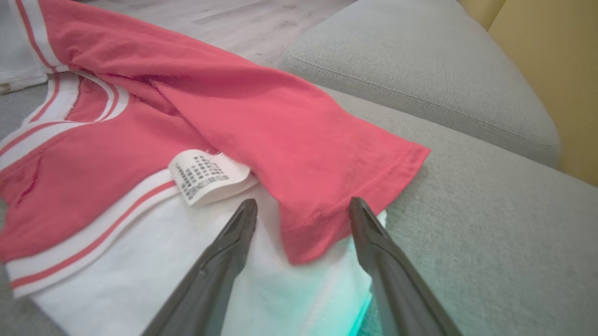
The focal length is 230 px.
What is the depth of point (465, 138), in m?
0.249
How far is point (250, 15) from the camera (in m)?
1.660
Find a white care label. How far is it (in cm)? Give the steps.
Pixel: (205, 179)
Endpoints: (176, 187), (236, 161)
Size in pixels = √((236 - 176)² + (187 - 161)²) = 65 px
Physical size ≈ 2.9 cm
Distance from the camera = focal length · physical size / size in pixels = 230 · 2.9 / 65 = 10.3 cm
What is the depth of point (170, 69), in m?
0.159
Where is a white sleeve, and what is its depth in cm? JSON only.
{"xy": [140, 280], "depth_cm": 9.2}
